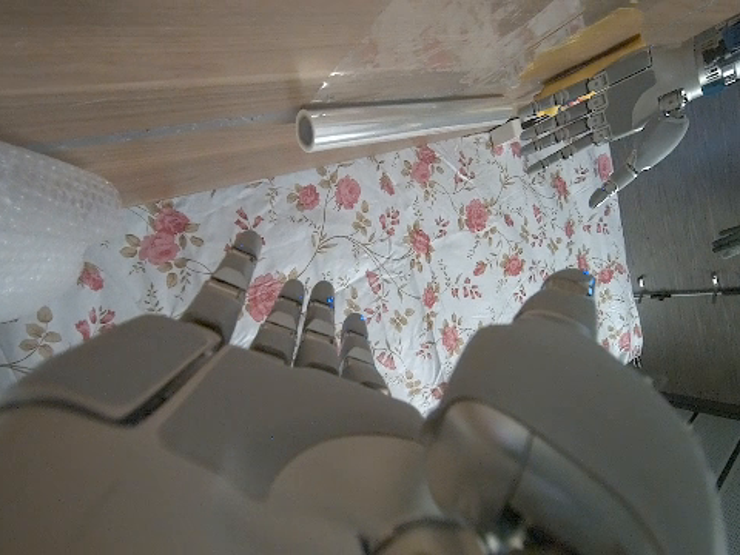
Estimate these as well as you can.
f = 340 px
Estimate how far from the lens the point at (688, 241) is. Report lengths in cm. Number only.
178.2

Estimate how far from the lens the point at (725, 227) is. Report lengths in cm. Number only.
167.3

Estimate how far from the lens the roll @ (404, 125) is. Report lengths in cm. Number only.
49.9

Estimate how far from the lens the point at (264, 306) is. Report lengths in cm. Number only.
66.3

Estimate how far from the lens the point at (733, 406) is. Report lengths in cm. Number only.
182.7

Estimate how far from the lens the point at (131, 184) is. Report lengths in cm. Number only.
43.9

Camera-to-point at (289, 54) range in cm? Number only.
29.0

